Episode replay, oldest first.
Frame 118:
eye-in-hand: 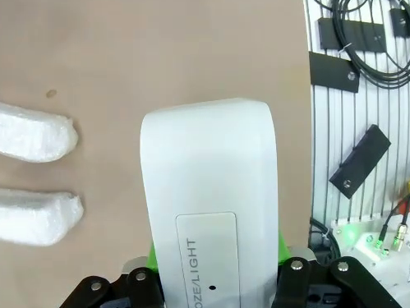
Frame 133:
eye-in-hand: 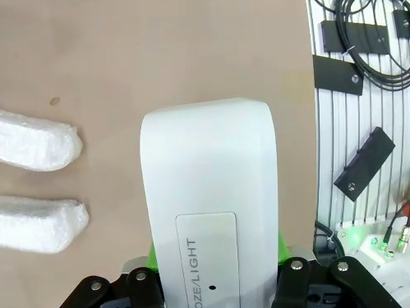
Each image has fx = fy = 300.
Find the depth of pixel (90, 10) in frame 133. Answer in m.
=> 0.353 m.
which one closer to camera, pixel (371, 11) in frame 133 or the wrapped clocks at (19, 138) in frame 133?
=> The wrapped clocks at (19, 138) in frame 133.
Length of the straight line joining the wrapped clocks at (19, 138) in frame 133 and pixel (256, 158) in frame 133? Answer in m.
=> 0.318 m.
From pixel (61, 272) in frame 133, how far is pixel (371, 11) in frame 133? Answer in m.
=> 0.753 m.
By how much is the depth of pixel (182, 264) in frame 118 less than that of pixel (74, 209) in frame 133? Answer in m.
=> 0.264 m.
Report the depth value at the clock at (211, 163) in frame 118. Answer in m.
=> 0.097 m.
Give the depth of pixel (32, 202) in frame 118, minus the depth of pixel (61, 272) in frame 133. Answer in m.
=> -0.079 m.
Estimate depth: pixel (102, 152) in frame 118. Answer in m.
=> 0.390 m.
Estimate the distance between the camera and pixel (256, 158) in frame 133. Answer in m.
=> 0.096 m.
